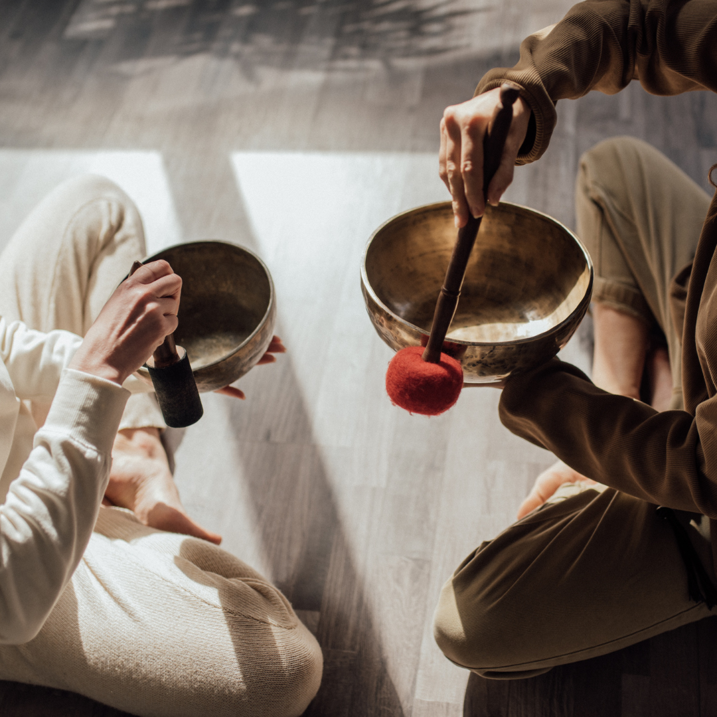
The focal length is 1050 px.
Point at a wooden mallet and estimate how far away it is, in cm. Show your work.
Position in the image: (435, 366)
Endpoints: (414, 412), (512, 85)
Apparent size = sqrt((512 - 414)^2 + (412 - 85)^2) = 341 px
Real size ≈ 30.3 cm
Distance = focal length * real size / apparent size = 1050 * 30.3 / 341 = 93.3 cm
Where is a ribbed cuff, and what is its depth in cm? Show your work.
Position in the image: (87, 409)
Endpoints: (60, 384), (115, 435)
Apparent size = sqrt((115 - 60)^2 + (435 - 384)^2) = 75 px
Real size ≈ 6.9 cm
Distance = focal length * real size / apparent size = 1050 * 6.9 / 75 = 96.6 cm
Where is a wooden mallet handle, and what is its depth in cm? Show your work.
Position in the image: (471, 226)
Endpoints: (429, 362), (511, 84)
Apparent size = sqrt((511 - 429)^2 + (362 - 84)^2) = 290 px
Real size ≈ 25.1 cm
Distance = focal length * real size / apparent size = 1050 * 25.1 / 290 = 90.9 cm
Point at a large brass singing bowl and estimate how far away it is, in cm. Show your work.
Position in the image: (494, 289)
Endpoints: (363, 272), (589, 301)
Apparent size = sqrt((589 - 363)^2 + (301 - 272)^2) = 228 px
Real size ≈ 24.5 cm
Distance = focal length * real size / apparent size = 1050 * 24.5 / 228 = 112.8 cm
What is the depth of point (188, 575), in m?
1.132
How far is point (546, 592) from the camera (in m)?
1.108
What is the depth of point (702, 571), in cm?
110.3
